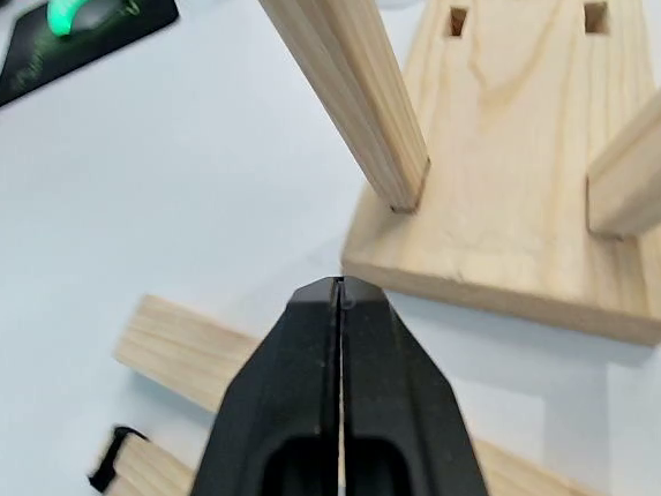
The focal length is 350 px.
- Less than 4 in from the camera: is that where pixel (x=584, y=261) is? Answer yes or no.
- No.
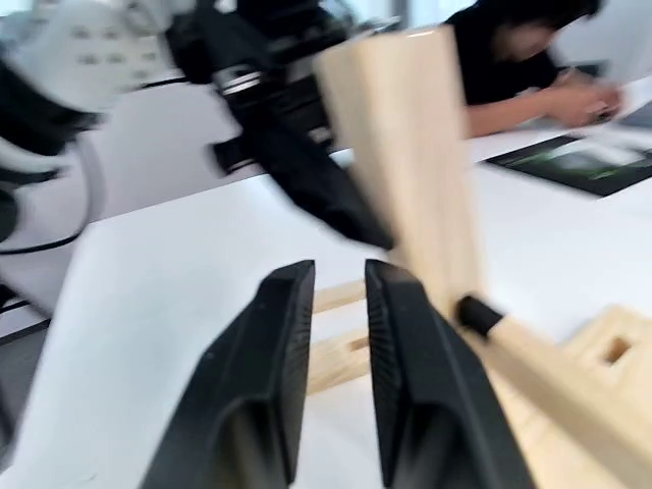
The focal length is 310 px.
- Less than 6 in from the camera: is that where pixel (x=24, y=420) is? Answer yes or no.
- No.
